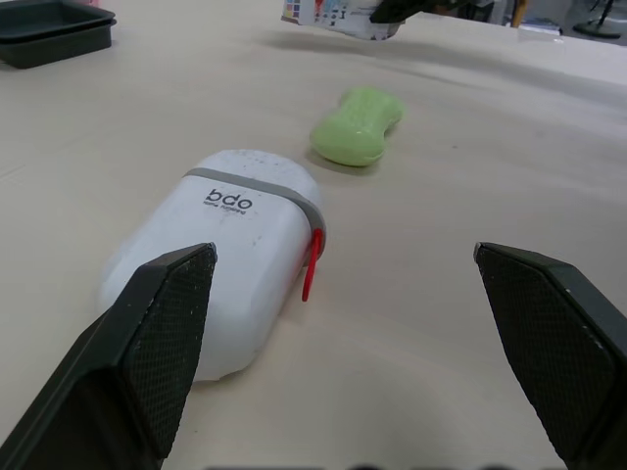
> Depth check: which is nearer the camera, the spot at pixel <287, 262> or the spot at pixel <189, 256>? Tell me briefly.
The spot at pixel <189, 256> is closest.
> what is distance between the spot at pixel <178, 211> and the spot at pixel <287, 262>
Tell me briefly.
0.048 meters or so.
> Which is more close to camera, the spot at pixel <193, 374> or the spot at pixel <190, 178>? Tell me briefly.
The spot at pixel <193, 374> is closest.
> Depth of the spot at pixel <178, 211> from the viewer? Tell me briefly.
0.152 meters or so.
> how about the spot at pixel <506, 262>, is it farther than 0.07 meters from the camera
yes
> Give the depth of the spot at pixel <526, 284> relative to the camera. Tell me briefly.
Roughly 0.079 meters from the viewpoint.
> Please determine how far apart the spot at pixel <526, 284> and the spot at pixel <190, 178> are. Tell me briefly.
0.137 meters
